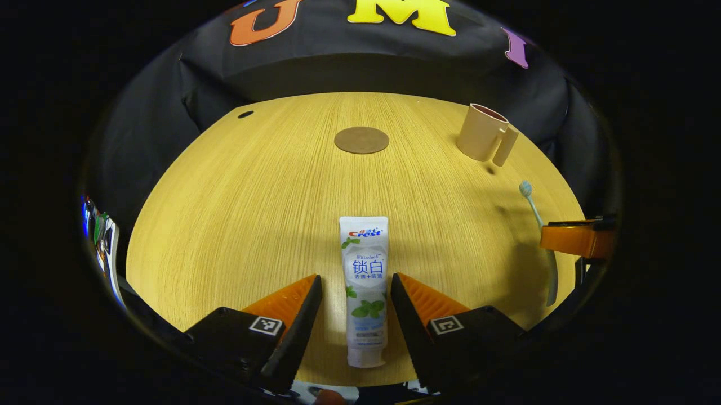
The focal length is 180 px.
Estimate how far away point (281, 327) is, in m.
0.06
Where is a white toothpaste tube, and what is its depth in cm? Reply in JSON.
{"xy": [372, 322], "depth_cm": 10.2}
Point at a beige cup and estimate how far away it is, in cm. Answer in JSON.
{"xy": [486, 130], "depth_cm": 21.7}
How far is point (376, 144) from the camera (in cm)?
27.9
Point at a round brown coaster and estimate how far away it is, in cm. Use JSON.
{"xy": [359, 139], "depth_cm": 28.7}
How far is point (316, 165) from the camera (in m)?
0.24
